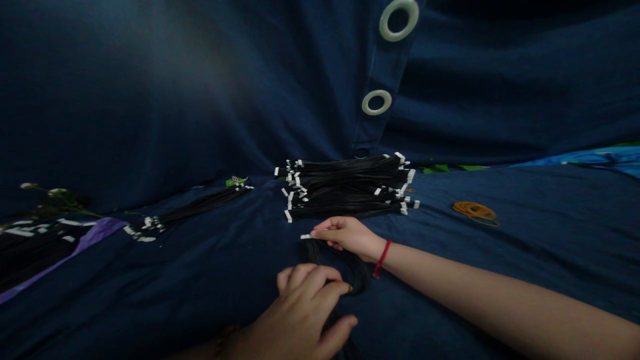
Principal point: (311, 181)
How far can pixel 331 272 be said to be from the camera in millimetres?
207

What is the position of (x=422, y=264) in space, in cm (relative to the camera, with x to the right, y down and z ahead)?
(14.0, 13.9, 20.0)

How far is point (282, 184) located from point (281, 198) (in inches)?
3.48

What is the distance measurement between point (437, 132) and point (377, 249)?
0.469 m

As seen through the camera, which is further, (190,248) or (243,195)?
(243,195)

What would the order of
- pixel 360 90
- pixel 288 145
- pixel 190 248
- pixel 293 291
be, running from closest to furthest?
pixel 293 291 < pixel 190 248 < pixel 360 90 < pixel 288 145

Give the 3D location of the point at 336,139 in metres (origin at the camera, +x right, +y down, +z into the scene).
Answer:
(0.076, -0.169, 0.475)

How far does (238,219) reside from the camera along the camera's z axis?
1.328 ft

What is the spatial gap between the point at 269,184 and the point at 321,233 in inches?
13.88

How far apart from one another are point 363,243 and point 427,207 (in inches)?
9.25

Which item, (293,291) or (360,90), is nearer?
(293,291)

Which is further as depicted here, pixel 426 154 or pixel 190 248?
pixel 426 154

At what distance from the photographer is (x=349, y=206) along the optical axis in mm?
369

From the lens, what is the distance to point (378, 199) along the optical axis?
378 millimetres

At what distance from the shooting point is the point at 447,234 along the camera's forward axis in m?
0.288

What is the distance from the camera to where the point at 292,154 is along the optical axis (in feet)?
1.703

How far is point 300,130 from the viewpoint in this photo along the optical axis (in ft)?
1.499

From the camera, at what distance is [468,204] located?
13.76 inches

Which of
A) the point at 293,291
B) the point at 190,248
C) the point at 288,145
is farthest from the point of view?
the point at 288,145

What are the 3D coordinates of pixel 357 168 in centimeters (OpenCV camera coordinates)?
(11.6, -4.4, 40.0)

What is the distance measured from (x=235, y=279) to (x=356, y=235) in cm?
21.3

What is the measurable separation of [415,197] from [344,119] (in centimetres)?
33.1

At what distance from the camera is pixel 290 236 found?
0.331 m
